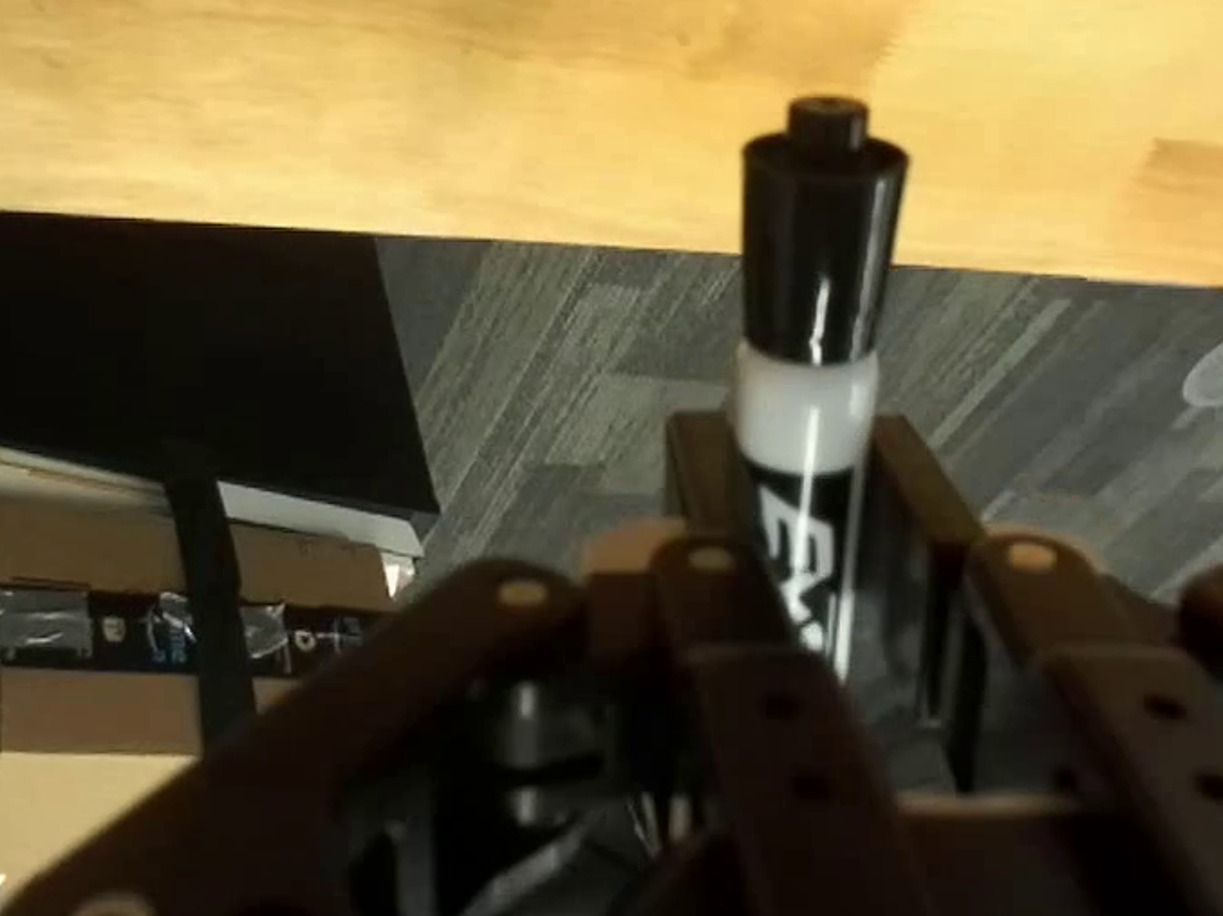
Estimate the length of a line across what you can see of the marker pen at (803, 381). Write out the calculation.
Actual span ≈ 1.6 cm
Edge pixels: (735, 374), (875, 390)
Span in pixels = √((875 − 735)² + (390 − 374)²) = 141 px
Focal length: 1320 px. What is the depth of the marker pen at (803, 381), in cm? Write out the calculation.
Distance from the camera = focal length × actual span ÷ span in pixels = 1320 × 1.6 ÷ 141 = 15.0 cm
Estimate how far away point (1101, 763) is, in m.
0.092
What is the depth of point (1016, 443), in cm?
239.5
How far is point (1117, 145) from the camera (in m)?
0.486
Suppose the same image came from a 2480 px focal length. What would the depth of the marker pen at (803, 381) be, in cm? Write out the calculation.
Distance from the camera = focal length × actual span ÷ span in pixels = 2480 × 1.6 ÷ 141 = 28.1 cm
